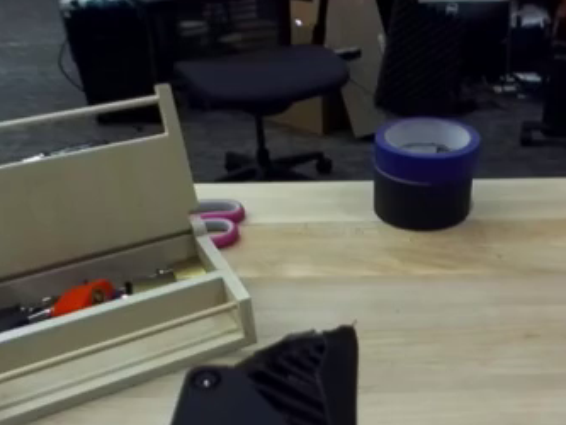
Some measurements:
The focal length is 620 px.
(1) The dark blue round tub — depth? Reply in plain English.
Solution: In camera coordinates, the dark blue round tub has a depth of 54.1 cm.
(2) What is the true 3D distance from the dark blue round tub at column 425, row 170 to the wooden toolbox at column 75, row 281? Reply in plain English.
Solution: Between the dark blue round tub and the wooden toolbox, the distance is 29.9 cm.
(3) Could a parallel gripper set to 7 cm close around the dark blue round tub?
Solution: Nope
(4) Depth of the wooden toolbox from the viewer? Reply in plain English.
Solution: The wooden toolbox has a depth from the camera of 46.9 cm.
